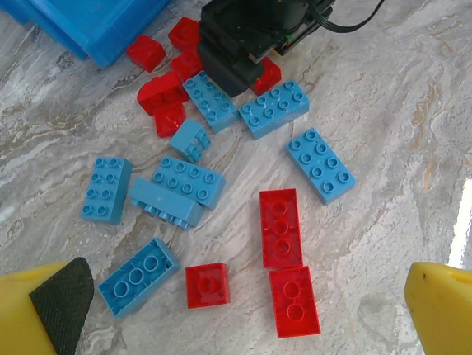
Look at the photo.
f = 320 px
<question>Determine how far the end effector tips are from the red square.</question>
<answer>about 18.5 centimeters</answer>
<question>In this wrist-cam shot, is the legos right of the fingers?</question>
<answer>nope</answer>
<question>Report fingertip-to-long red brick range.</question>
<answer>about 18.2 centimeters</answer>
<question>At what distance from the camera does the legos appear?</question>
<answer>about 30.0 centimeters</answer>
